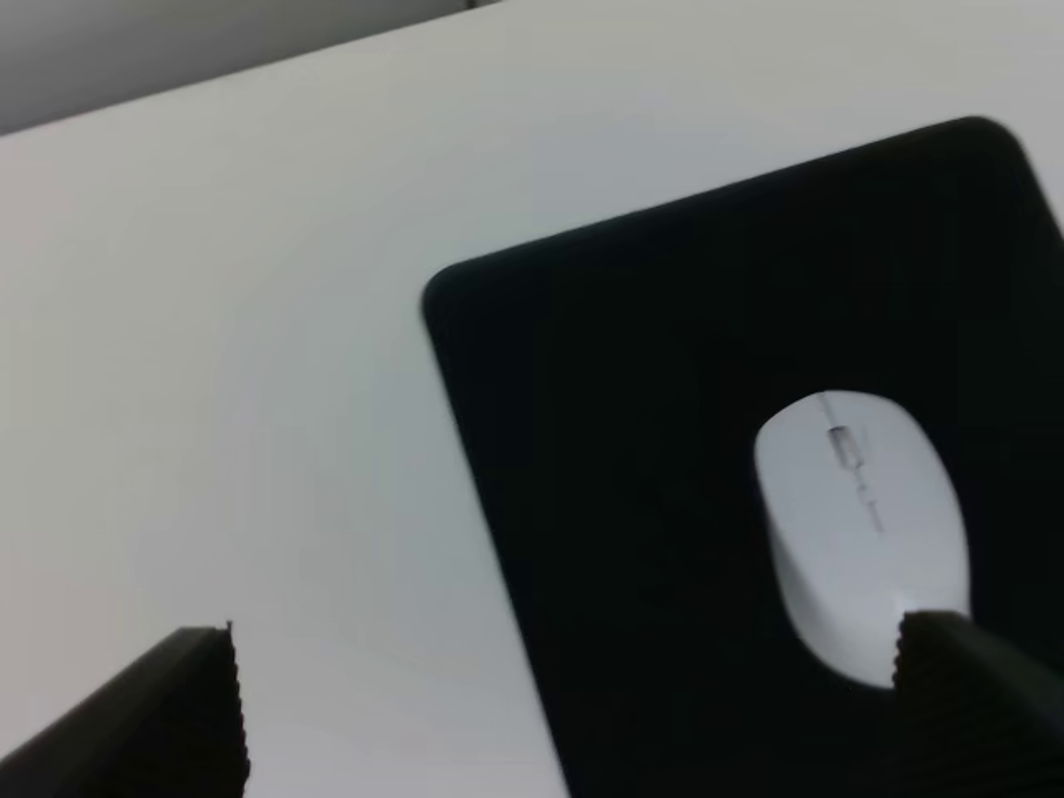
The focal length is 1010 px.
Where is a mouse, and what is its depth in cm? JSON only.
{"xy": [862, 529], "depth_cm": 30.7}
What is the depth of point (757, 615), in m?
0.328
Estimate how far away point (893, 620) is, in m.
0.300
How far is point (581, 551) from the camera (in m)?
0.330
